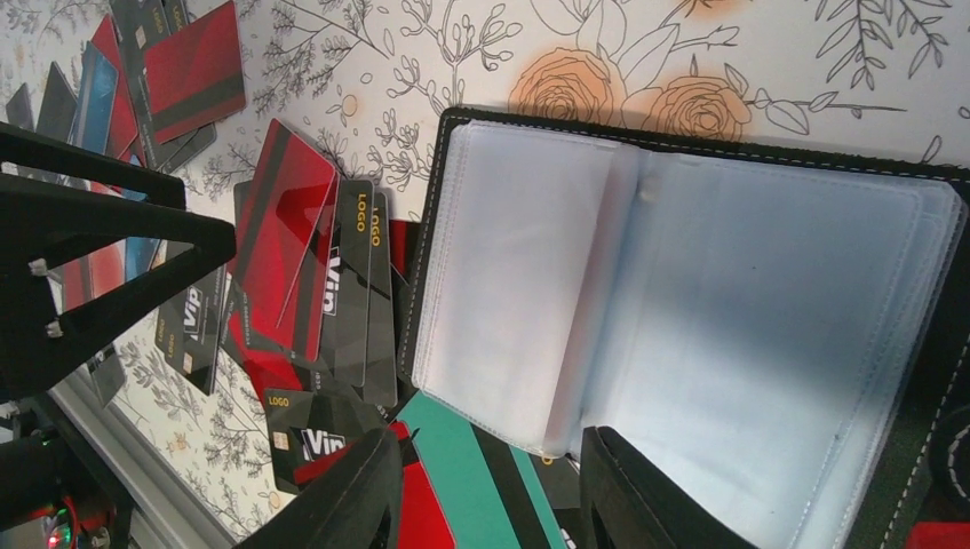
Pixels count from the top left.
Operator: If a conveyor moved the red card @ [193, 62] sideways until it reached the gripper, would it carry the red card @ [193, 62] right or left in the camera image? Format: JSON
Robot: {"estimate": "right"}
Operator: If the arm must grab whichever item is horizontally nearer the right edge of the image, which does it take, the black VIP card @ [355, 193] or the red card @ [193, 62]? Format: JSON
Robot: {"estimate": "the black VIP card"}
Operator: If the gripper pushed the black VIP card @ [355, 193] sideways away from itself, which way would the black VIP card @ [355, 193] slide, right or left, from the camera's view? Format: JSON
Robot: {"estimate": "left"}
